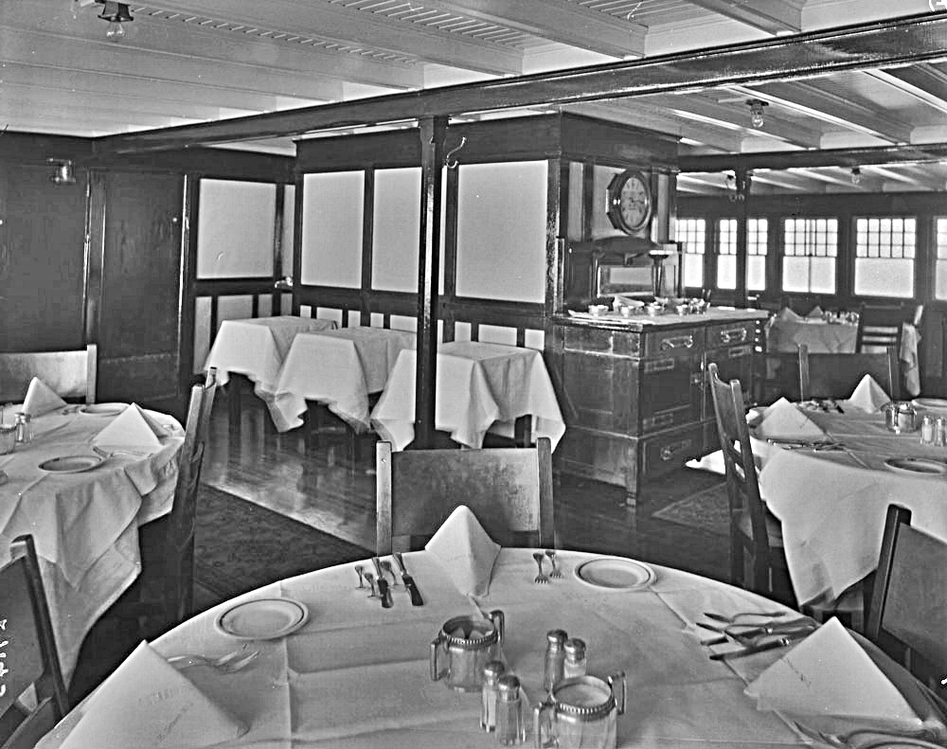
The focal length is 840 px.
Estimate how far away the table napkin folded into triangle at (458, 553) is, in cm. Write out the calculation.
Endpoints: (437, 529), (488, 590)
Physical span ≈ 15.4 cm
Span in pixels = √((488 - 437)² + (590 - 529)²) = 80 px
Distance from the camera = focal length × physical span / span in pixels = 840 × 15.4 / 80 = 161.7 cm
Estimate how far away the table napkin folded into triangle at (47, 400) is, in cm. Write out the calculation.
Endpoints: (33, 377), (65, 406)
Physical span ≈ 14.8 cm
Span in pixels = √((65 - 33)² + (406 - 377)²) = 43 px
Distance from the camera = focal length × physical span / span in pixels = 840 × 14.8 / 43 = 289.1 cm
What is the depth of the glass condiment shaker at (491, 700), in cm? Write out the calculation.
Endpoints: (497, 659), (485, 731)
Physical span ≈ 9.2 cm
Span in pixels = √((497 - 485)² + (731 - 659)²) = 73 px
Distance from the camera = focal length × physical span / span in pixels = 840 × 9.2 / 73 = 105.9 cm
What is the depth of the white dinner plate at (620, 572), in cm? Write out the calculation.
Endpoints: (574, 570), (656, 578)
Physical span ≈ 15.8 cm
Span in pixels = √((656 - 574)² + (578 - 570)²) = 82 px
Distance from the camera = focal length × physical span / span in pixels = 840 × 15.8 / 82 = 161.9 cm
